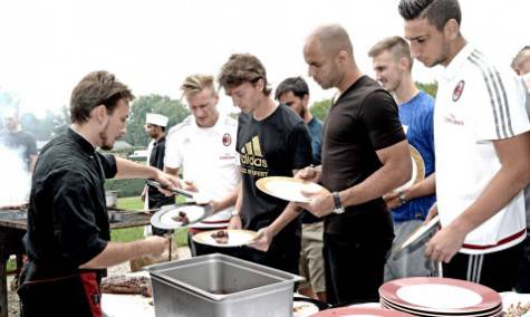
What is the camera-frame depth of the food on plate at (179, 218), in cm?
159.7
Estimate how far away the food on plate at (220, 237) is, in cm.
190.5
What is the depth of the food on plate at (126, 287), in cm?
176.5
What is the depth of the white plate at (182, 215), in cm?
161.9
